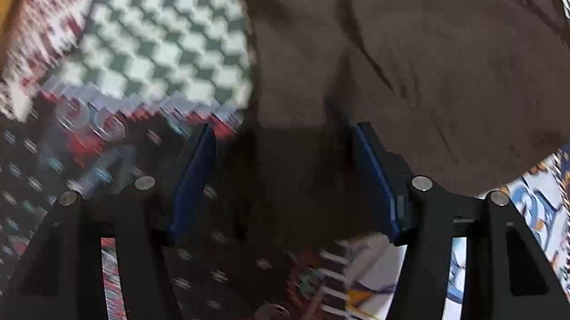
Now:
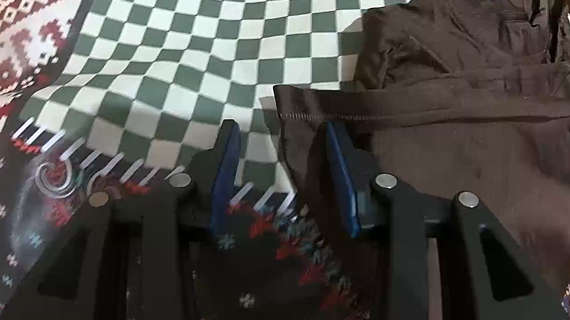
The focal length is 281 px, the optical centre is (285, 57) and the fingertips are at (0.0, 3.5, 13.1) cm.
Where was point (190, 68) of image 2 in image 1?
[176, 33]
